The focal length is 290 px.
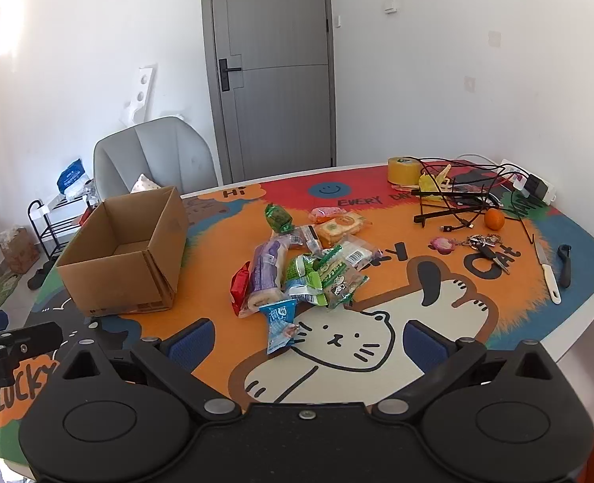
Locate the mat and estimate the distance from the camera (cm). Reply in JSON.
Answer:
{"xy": [377, 305], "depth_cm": 35.1}

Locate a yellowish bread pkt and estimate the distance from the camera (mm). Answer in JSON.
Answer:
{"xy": [340, 226], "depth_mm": 468}

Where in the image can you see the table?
[587, 317]

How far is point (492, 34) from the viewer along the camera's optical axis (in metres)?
0.578

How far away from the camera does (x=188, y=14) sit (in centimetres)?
142.3

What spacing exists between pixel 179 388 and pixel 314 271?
312 millimetres

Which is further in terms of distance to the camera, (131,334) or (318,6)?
(318,6)

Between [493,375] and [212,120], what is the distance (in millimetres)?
2097

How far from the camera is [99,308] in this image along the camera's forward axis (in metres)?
0.337

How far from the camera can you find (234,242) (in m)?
0.495

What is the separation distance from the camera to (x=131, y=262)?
30.8 cm

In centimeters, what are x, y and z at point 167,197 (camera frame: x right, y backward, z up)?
(-22.5, -47.6, 7.7)

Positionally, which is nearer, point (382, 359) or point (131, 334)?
point (382, 359)

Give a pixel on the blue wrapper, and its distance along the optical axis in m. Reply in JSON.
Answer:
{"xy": [281, 319], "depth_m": 0.305}

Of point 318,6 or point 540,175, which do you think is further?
point 318,6

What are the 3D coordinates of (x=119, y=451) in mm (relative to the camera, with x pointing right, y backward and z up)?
(-33, -36, -38)

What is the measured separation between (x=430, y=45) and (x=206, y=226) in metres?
1.055

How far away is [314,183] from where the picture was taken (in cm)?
68.7

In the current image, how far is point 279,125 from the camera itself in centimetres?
201.0

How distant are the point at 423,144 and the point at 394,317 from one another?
3.357ft

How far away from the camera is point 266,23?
1589 millimetres
